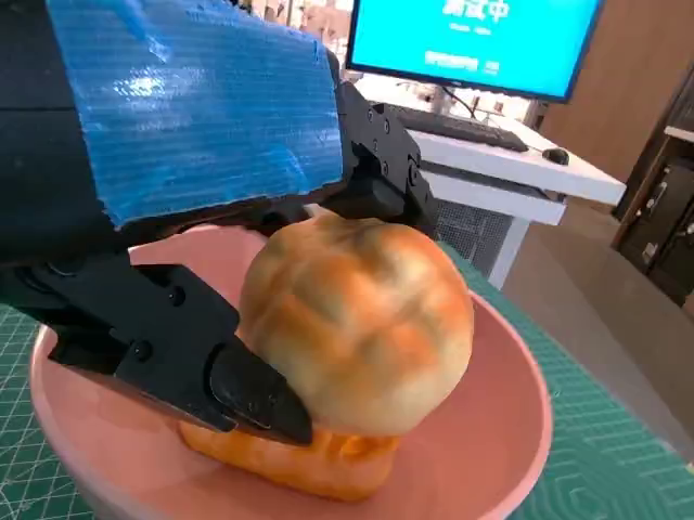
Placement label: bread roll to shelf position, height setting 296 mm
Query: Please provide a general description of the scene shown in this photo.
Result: A black gripper with blue tape on it holds a round, bread-like item above a pink bowl that contains an orange object. The bowl rests on a green surface marked with grid lines. In the background, a white desk holds a lit screen, a keyboard and a mouse.
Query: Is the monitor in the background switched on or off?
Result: The monitor is switched on.
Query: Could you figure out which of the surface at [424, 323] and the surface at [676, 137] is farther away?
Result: the surface at [676, 137]
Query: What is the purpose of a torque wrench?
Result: A torque wrench is used to tighten a fastener to a specified torque.
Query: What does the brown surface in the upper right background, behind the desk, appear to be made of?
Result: Wood or a wood-like material
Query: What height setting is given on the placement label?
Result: 296 mm
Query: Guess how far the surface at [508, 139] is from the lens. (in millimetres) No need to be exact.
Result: 1094 millimetres
